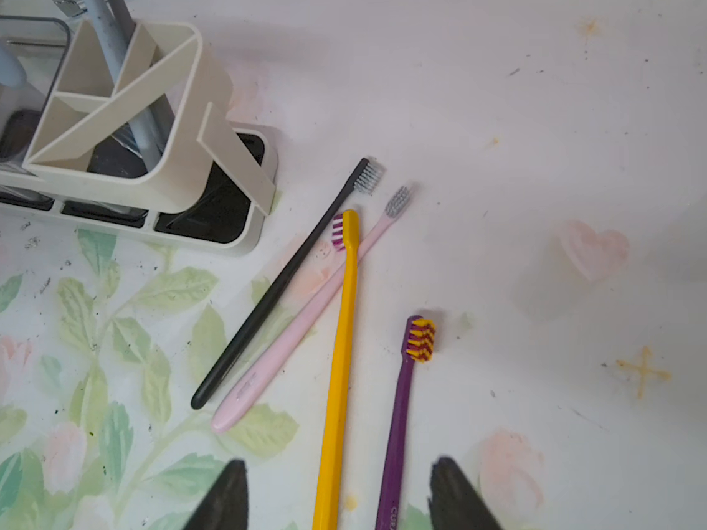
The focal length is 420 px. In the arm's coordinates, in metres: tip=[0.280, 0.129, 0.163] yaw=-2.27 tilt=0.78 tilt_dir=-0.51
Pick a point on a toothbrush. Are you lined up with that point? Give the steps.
Toothbrush: pixel (347, 229)
Spot straight below the gripper: (389, 415)
Offset right in the image: about -0.024 m
Offset up in the image: about 0.103 m
Image right, in the arm's axes = (cos(yaw), sin(yaw)) = (cos(-2.27), sin(-2.27)) = (-0.644, -0.765)
Image up, in the arm's axes = (-sin(yaw), cos(yaw)) = (0.765, -0.644)
Move = offset right * image right + offset up * image up = -0.024 * (-0.644, -0.765) + 0.103 * (0.765, -0.644) = (0.094, -0.048) m
New position = tip + move = (0.280, 0.129) + (0.094, -0.048) = (0.374, 0.081) m
Length of the move = sqrt(0.094^2 + (-0.048)^2) = 0.106 m
Lined up (within 0.02 m)? 0.106 >= 0.02, so no
